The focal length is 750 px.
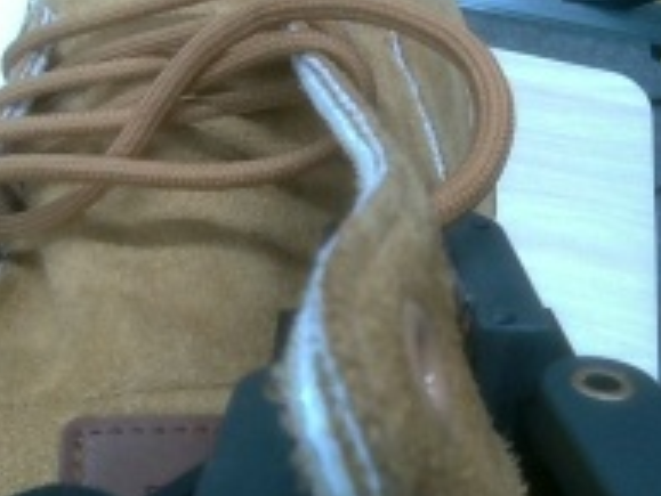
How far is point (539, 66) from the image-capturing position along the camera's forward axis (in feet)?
1.506

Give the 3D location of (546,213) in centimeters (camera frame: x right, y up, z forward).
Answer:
(12.3, 2.0, 42.2)

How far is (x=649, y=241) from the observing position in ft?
1.386

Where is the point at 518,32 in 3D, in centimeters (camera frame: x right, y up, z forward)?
(32.2, 36.9, 125.4)

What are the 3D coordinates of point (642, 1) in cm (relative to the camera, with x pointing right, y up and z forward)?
(53.5, 42.4, 125.1)

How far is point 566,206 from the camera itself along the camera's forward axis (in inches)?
16.75

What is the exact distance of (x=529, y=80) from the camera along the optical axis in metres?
0.454

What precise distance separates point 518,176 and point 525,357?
1.196 ft

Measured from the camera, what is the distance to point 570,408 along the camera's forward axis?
0.071m

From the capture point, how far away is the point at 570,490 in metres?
0.066

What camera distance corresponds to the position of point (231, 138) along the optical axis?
0.150m

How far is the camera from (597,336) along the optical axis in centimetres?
39.9

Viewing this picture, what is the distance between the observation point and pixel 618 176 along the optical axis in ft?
1.433
